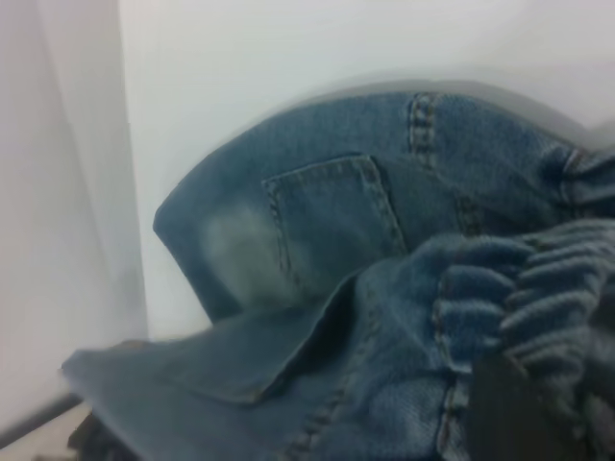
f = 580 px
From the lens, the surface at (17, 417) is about 99.5 cm away.
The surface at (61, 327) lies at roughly 85.4 cm from the camera.
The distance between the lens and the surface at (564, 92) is 16.6 cm.
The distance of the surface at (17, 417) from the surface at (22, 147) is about 64.3 cm.
